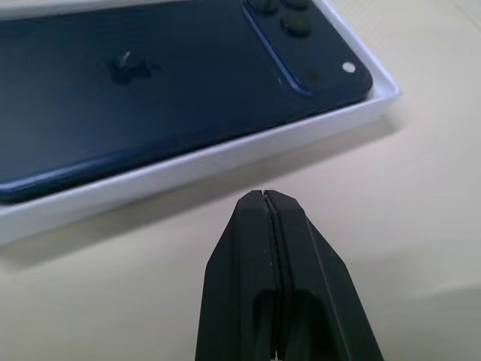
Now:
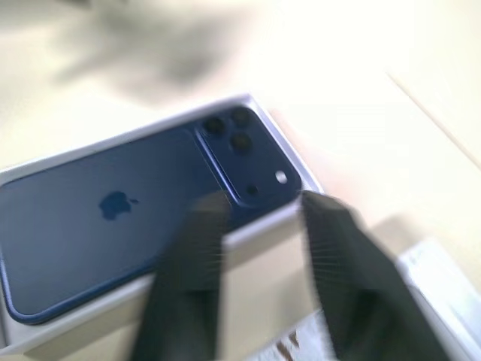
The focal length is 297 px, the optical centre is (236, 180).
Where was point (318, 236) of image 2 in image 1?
on the gripper
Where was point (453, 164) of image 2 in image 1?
out of view
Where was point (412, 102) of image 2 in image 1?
out of view
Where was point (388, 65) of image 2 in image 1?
out of view
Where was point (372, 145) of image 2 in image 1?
out of view
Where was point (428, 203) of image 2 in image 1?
out of view
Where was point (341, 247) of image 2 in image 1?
on the gripper
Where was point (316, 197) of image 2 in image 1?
on the gripper
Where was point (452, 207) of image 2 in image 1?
out of view
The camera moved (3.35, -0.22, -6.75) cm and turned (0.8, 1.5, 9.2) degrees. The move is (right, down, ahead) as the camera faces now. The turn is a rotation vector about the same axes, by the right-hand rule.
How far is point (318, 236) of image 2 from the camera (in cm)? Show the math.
In image 1: it moves with the camera, so can't triangulate
Depth by eye ≈ 8.1 cm
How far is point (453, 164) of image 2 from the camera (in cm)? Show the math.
In image 1: out of view, so can't triangulate
Depth by eye ≈ 21.7 cm
